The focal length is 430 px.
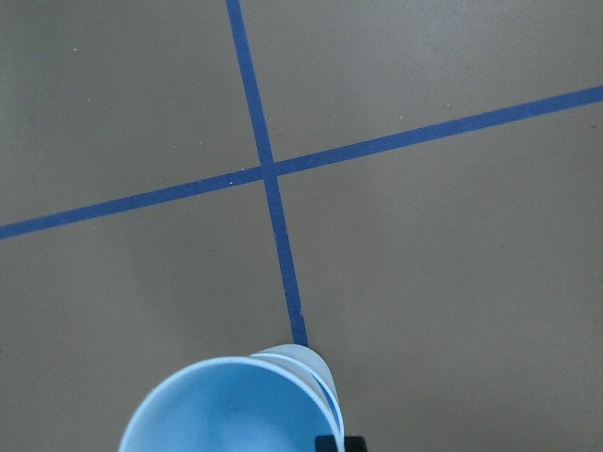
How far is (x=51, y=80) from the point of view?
1.129 ft

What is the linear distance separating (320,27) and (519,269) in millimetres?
218

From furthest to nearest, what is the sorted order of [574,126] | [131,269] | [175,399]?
[131,269]
[574,126]
[175,399]

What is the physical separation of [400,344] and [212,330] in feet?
0.435

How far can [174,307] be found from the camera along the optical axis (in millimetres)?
318

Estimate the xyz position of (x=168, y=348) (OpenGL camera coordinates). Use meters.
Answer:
(-0.097, -0.091, -0.317)

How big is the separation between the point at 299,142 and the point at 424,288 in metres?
0.134

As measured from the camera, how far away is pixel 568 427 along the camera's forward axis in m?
0.276

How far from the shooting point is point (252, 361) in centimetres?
20.6

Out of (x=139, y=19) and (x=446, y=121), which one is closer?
(x=446, y=121)

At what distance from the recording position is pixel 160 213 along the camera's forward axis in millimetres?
324

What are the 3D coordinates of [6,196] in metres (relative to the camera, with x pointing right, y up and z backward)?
(-0.235, 0.022, -0.344)

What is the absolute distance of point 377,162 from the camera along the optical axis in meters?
0.303

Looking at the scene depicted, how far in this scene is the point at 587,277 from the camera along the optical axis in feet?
0.915

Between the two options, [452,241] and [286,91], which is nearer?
[452,241]

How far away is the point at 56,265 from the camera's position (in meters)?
0.334

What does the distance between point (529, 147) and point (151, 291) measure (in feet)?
0.930
